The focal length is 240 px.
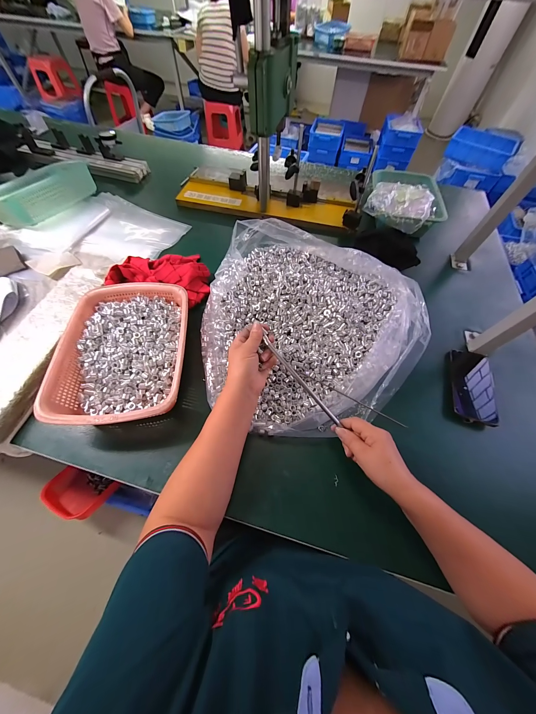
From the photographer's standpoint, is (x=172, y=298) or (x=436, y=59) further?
(x=436, y=59)

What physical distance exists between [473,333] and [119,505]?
125.9 centimetres

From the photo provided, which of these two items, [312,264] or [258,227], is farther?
[312,264]

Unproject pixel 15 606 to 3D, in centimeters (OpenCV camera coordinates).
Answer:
(-105.3, 104.0, 98.1)

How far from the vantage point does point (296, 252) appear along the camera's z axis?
1.876 ft

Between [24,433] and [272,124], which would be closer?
[24,433]

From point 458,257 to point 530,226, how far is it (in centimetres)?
90.2

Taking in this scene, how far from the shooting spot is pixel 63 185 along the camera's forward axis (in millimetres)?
653

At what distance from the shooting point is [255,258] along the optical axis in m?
0.562

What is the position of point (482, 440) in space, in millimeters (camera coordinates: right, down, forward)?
(401, 156, 438)

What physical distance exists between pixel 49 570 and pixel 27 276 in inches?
53.68

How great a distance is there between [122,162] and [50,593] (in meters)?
1.856

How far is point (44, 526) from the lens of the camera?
43.80 inches

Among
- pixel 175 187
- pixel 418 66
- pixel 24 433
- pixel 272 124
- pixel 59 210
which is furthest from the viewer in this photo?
pixel 418 66

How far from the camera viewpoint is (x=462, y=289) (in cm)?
65.1

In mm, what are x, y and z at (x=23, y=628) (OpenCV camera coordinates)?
(-1020, 1135, 981)

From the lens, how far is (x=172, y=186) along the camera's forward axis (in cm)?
87.5

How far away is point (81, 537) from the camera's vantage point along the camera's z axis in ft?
4.001

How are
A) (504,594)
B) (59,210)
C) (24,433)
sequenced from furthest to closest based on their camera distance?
(59,210) > (24,433) > (504,594)

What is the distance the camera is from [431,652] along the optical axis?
19.4cm

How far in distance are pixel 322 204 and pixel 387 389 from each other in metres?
0.649

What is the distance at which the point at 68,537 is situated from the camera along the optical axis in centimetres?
117.8

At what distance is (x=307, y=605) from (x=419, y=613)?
118mm
